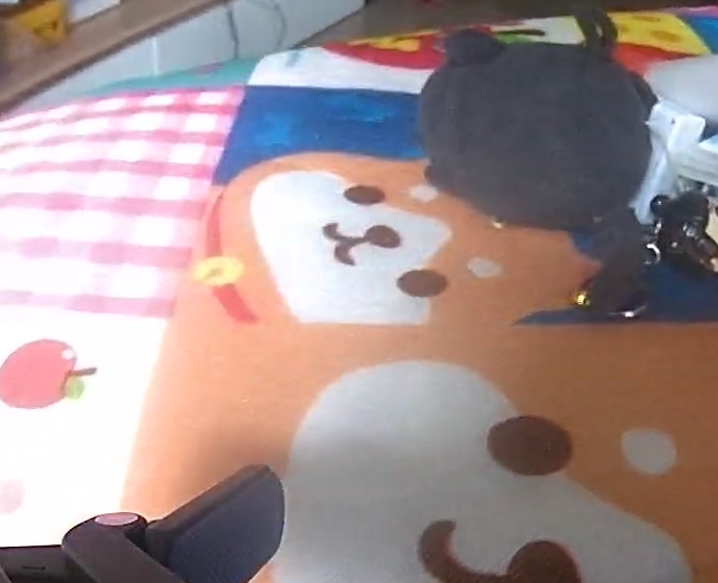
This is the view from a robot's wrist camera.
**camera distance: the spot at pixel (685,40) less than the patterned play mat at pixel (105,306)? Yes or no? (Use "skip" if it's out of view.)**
No

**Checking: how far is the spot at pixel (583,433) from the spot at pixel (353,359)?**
7.0 cm

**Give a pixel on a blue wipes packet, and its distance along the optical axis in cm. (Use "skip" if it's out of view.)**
skip

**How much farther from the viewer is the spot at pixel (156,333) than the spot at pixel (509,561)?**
7.0 cm

